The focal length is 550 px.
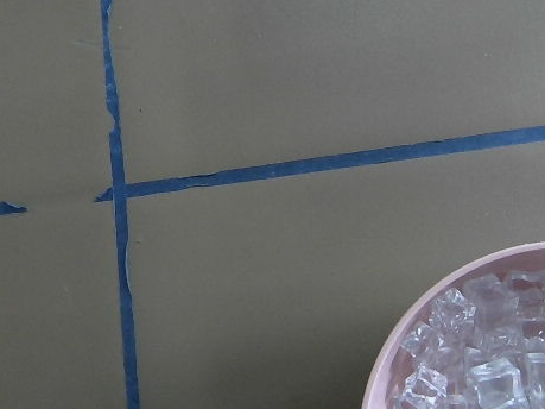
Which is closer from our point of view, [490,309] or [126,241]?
[490,309]

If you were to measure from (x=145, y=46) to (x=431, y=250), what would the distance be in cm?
25.7

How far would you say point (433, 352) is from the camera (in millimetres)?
307

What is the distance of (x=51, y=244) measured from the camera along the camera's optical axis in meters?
0.42

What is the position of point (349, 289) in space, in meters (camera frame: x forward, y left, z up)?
(0.373, -0.053, -0.058)

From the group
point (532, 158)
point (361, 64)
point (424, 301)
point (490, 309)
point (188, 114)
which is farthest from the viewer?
point (188, 114)

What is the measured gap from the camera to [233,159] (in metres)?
0.40

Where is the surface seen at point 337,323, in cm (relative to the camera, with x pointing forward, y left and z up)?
(37.4, -4.4, -8.1)

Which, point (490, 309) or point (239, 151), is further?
point (239, 151)

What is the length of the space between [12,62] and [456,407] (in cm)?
40.2

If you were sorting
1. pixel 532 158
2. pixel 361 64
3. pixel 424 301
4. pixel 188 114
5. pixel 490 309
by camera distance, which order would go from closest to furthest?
pixel 424 301 < pixel 490 309 < pixel 532 158 < pixel 361 64 < pixel 188 114

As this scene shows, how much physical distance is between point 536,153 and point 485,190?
0.04 m

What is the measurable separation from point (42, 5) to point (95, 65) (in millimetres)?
70

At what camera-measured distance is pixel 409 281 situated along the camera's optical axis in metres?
0.36

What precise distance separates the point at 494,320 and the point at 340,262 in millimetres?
111

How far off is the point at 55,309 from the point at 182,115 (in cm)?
16.9

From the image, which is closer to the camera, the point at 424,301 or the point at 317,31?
the point at 424,301

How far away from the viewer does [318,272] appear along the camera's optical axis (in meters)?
0.38

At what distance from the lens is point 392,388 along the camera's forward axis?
0.31 metres

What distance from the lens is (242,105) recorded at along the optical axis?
0.40 metres

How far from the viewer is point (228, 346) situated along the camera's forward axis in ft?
1.28

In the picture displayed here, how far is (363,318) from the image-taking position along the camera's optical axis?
370 mm

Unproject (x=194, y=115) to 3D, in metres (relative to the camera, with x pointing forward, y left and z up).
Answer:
(0.406, 0.057, 0.065)
